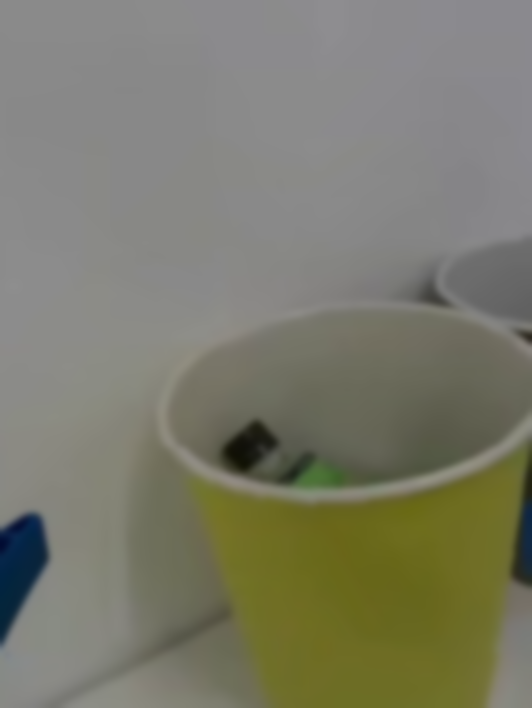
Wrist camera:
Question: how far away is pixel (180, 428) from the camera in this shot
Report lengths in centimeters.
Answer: 36.0

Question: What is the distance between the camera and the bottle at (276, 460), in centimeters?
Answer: 44.6

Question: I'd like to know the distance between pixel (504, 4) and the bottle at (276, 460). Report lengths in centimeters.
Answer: 36.7

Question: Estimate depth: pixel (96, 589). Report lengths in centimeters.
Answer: 43.4

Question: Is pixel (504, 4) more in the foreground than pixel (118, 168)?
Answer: Nope.

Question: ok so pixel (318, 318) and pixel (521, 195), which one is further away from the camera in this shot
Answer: pixel (521, 195)

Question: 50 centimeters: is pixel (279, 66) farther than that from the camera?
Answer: Nope.

